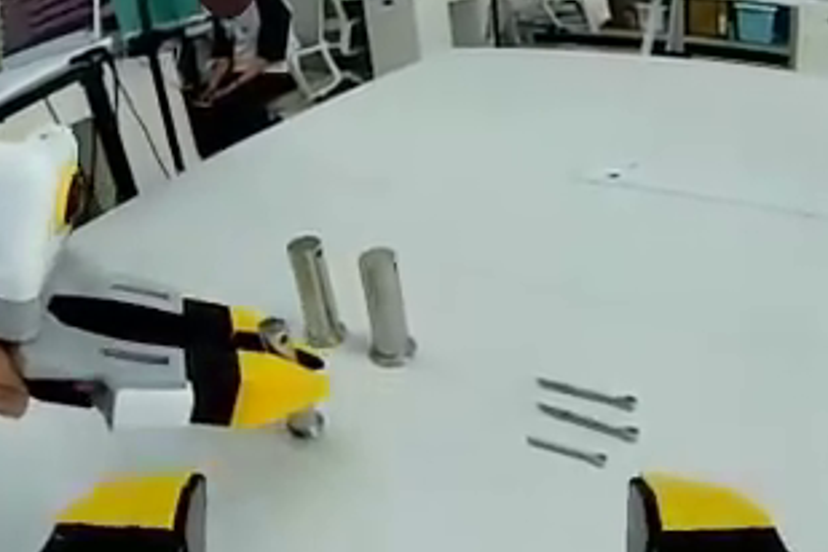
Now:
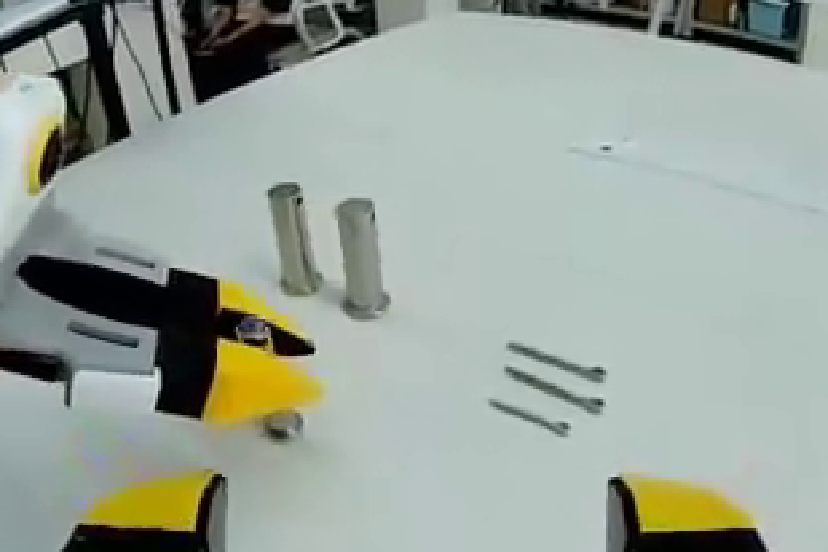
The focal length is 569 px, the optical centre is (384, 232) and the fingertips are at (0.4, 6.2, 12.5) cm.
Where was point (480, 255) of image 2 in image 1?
[501, 293]
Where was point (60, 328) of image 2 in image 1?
[95, 355]
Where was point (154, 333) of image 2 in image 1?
[180, 352]
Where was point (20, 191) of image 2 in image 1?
[48, 232]
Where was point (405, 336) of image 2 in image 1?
[434, 379]
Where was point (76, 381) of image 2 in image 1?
[118, 401]
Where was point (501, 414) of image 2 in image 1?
[537, 450]
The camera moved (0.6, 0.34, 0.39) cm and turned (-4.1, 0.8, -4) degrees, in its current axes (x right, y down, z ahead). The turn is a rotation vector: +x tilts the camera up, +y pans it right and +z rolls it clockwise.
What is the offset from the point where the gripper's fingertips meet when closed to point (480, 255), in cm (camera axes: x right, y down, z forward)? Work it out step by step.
Match in image 1: (501, 293)
Lens distortion: small
Without the rotation = (501, 293) rotated by (4.1, -0.8, 4) degrees = (489, 260)
Disparity in x = 489 - 480 = 9 px, too small to triangulate
Estimated depth ≈ 35.5 cm
Right of the camera = (x - centre x) × depth / focal length = (480 - 384) × 35.5 / 569 = 6.0 cm
Down from the camera = (y - centre y) × depth / focal length = (255 - 232) × 35.5 / 569 = 1.4 cm
Offset = (right, down, depth) - fingertips = (6.0, 1.4, 35.5) - (0.4, 6.2, 12.5) = (5.6, -4.8, 23.0) cm
Is that point where the fingertips would close? no
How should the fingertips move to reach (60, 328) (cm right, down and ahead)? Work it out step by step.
Match in image 1: (95, 355)
Lens distortion: too large to triangulate
Estimated depth ≈ 16.5 cm
Right of the camera ≈ -10.8 cm
Down from the camera ≈ 3.2 cm
Offset = (right, down, depth) - fingertips = (-10.8, 3.2, 16.5) - (0.4, 6.2, 12.5) = (-11.2, -3.0, 4.0) cm
Is that point where the fingertips would close? no
